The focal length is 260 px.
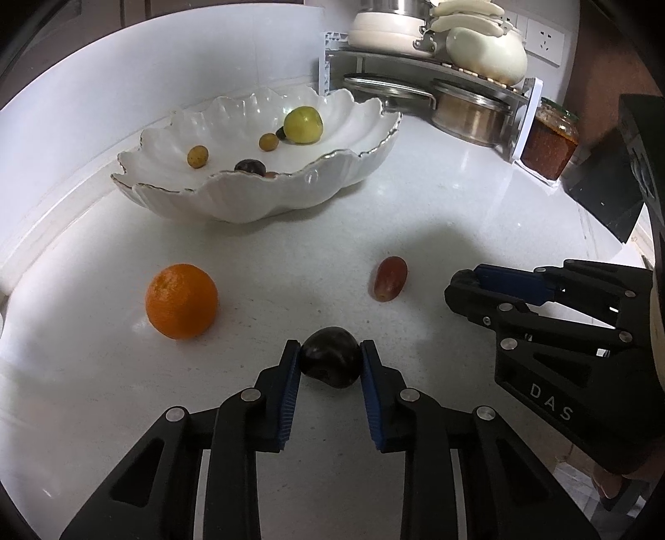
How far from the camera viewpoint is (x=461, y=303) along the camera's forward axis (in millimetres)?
132

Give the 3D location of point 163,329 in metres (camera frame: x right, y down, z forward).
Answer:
(-0.091, 0.026, 0.117)

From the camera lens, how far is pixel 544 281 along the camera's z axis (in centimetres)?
10.5

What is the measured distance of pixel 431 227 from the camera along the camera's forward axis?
201mm

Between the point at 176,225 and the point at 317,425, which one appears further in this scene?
the point at 176,225

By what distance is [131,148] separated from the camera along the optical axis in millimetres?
255

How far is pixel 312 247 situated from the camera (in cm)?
18.3

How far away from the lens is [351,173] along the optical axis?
165 mm

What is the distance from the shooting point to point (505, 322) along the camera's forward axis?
8.7 centimetres

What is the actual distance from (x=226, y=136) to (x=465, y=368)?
35.6 centimetres

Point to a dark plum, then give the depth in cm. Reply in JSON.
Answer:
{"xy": [330, 361], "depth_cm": 10.6}

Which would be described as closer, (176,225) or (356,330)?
(356,330)

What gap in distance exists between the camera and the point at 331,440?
4.20 inches

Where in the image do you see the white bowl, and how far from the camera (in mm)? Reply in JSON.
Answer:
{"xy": [266, 195], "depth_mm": 143}

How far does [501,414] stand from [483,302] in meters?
0.071

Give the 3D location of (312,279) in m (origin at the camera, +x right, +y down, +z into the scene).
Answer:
(-0.011, -0.001, 0.165)

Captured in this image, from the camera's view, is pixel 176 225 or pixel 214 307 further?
pixel 176 225

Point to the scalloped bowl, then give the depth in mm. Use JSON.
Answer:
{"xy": [332, 183], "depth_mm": 159}

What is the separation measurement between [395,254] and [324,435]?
129 mm

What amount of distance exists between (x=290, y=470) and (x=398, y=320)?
0.104 meters

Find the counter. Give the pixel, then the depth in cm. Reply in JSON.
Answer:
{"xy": [457, 215], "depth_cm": 21.4}
